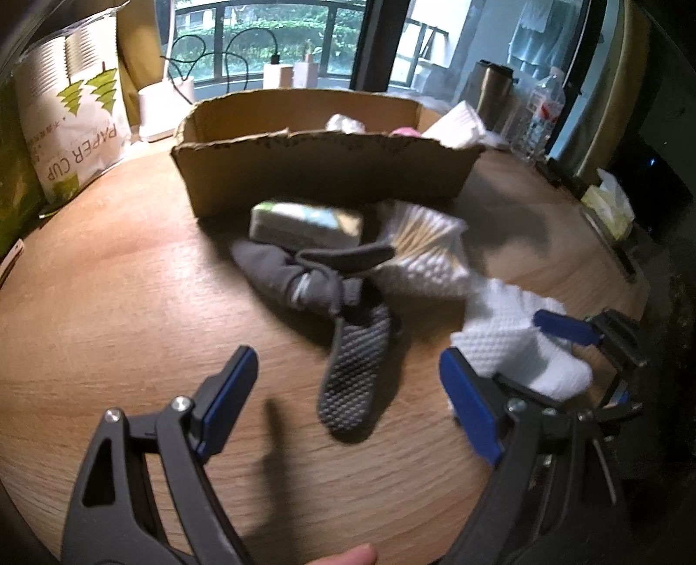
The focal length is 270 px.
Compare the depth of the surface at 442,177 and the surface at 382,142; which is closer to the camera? The surface at 382,142
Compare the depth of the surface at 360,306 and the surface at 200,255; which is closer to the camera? The surface at 360,306
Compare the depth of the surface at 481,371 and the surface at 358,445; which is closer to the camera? The surface at 358,445
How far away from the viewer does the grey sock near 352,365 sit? 12.5 cm
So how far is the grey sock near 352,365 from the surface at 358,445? 4.3 cm
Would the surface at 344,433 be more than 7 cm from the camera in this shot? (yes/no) Yes
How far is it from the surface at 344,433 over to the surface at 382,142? 18.5 cm
